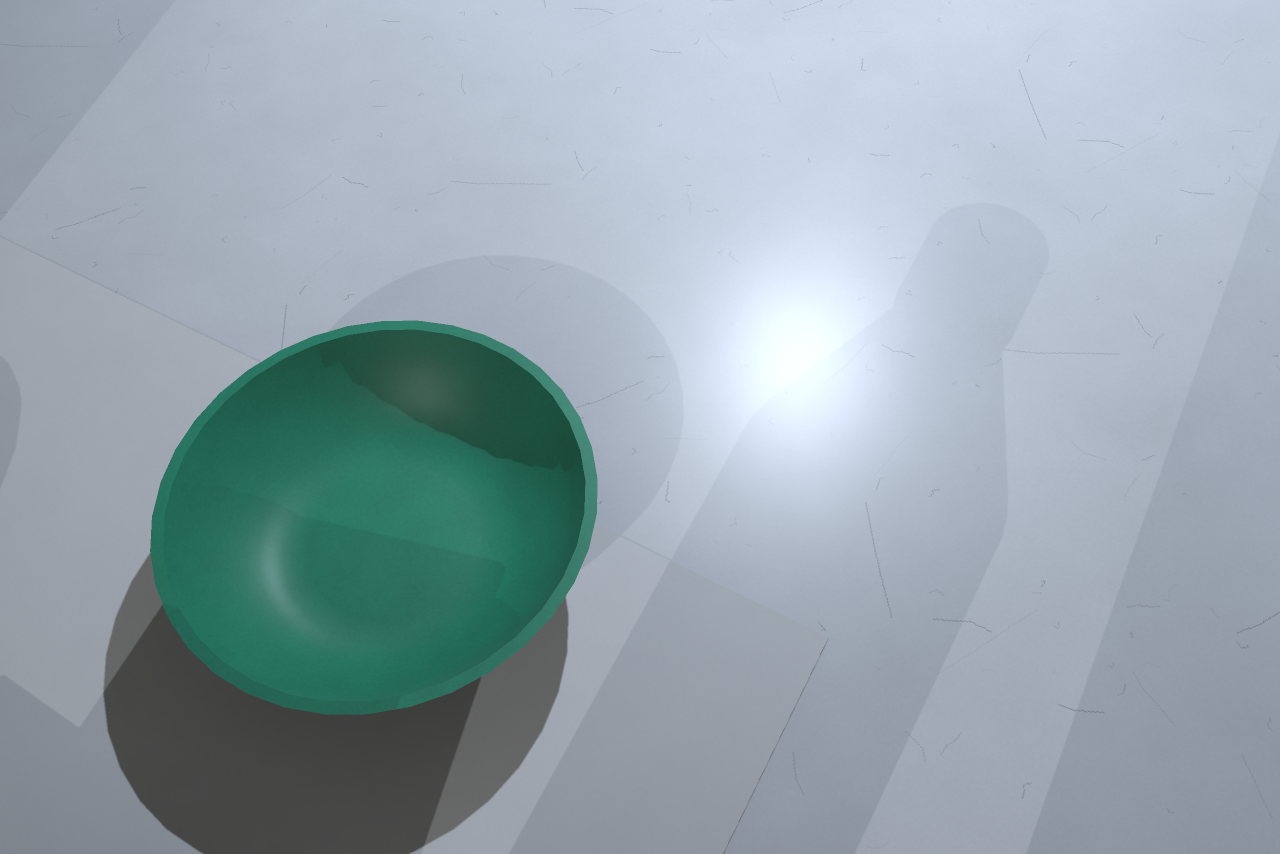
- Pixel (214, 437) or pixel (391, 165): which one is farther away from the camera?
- pixel (391, 165)
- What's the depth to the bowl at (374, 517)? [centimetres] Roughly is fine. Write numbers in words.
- thirty-one centimetres
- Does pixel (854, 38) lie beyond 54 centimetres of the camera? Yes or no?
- no
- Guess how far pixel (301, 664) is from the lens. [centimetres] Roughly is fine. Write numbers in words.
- twenty-eight centimetres
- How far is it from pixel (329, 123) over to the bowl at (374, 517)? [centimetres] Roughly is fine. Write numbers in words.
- fifteen centimetres
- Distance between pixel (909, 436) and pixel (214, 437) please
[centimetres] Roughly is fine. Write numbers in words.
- eighteen centimetres
